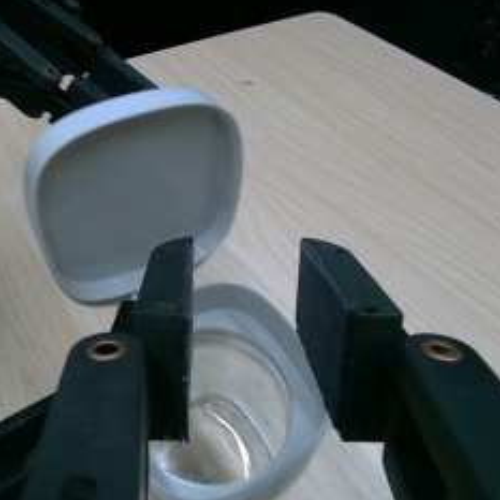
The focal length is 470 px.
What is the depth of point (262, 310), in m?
0.190
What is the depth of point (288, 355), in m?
0.183
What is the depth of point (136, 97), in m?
0.137
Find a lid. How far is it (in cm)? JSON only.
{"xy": [134, 166], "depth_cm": 15.1}
